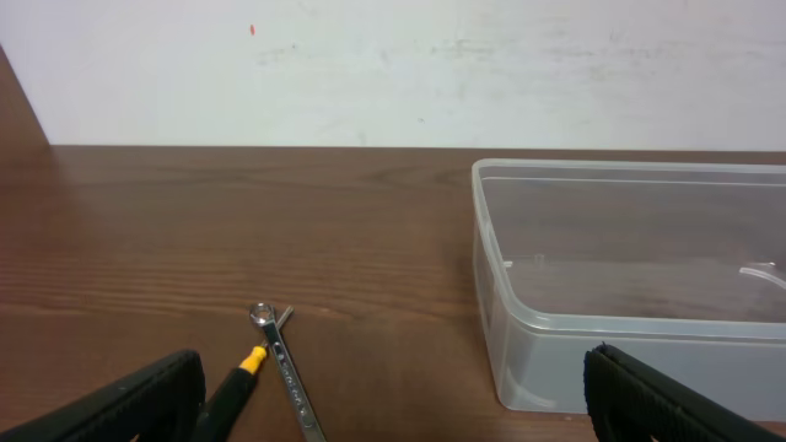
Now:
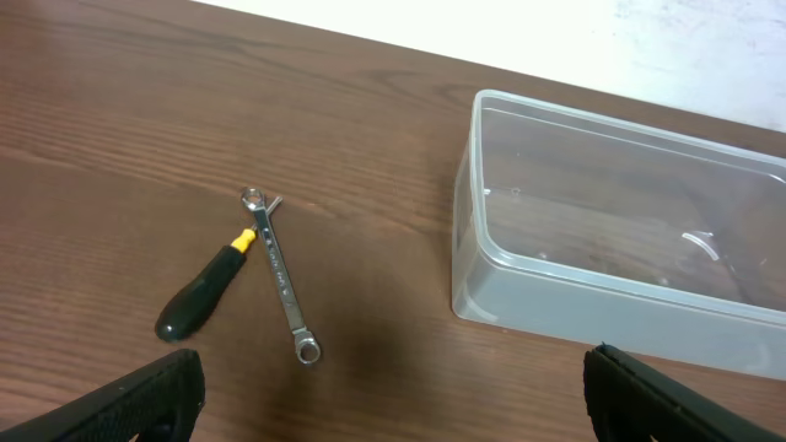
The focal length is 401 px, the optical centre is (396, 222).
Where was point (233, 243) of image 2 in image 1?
[242, 365]
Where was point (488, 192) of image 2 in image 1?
[510, 263]
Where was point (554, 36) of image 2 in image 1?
[538, 109]
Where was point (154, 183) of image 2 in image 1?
[159, 315]
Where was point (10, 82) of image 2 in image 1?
[30, 244]
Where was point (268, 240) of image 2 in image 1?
[280, 354]
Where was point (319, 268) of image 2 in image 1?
[339, 378]
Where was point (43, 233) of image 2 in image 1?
[39, 389]
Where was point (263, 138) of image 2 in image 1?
[270, 252]
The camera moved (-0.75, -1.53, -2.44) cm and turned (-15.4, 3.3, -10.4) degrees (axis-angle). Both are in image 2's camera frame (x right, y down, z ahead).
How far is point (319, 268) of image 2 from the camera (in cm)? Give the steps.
In image 1: (339, 378)
Lens distortion: small
With the camera's turn undone = (339, 378) rotated by (15.4, -3.3, 10.4) degrees = (303, 251)
Parallax in y = 251 − 268 = -17 px
Pixels from centre = 251 − 222 = 29 px
Depth = (focal length × move down − pixels from centre × move ahead) ÷ parallax = (401 × (-1.53) − 29 × (-2.44)) ÷ (-17) = (-613.53 − (-70.76)) ÷ (-17) = -542.77 ÷ (-17) = 31.9 cm
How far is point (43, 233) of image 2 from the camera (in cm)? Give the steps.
In image 1: (39, 389)
Lens distortion: small
With the camera's turn undone = (39, 389) rotated by (15.4, -3.3, 10.4) degrees = (1, 211)
Parallax in x = 1 − 43 = -42 px
Pixels from centre = 1 − 396 = -395 px
Depth = (focal length × move right − pixels from centre × move ahead) ÷ parallax = (401 × (-0.75) − (-395) × (-2.44)) ÷ (-42) = (-300.75 − 963.8) ÷ (-42) = -1264.55 ÷ (-42) = 30.1 cm
